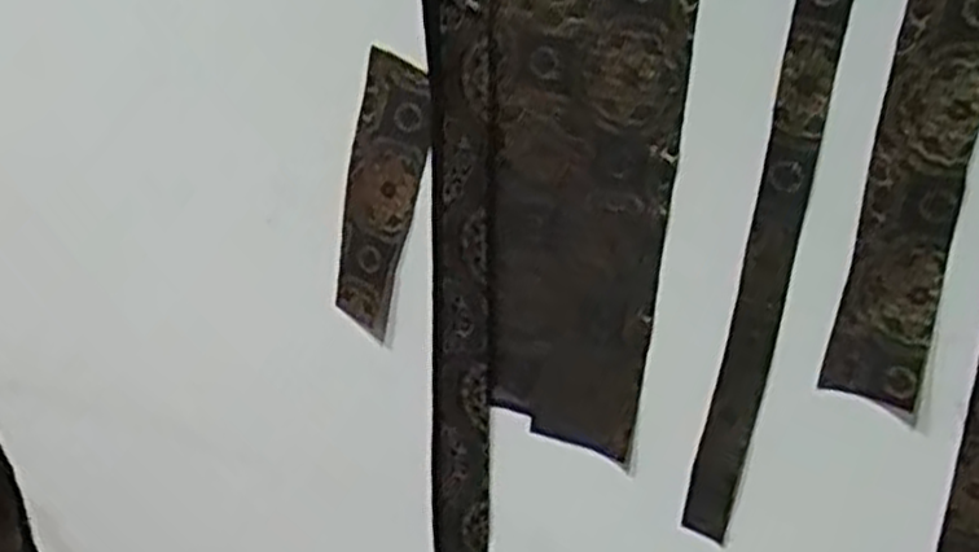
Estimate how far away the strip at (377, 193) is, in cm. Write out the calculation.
Opposite edges: (404, 59), (356, 322)
Real span ≈ 16.5 cm
Span in pixels = √((404 - 356)² + (322 - 59)²) = 267 px
Focal length ≈ 1030 px
Depth = focal length · real span / span in pixels = 1030 · 16.5 / 267 = 63.7 cm
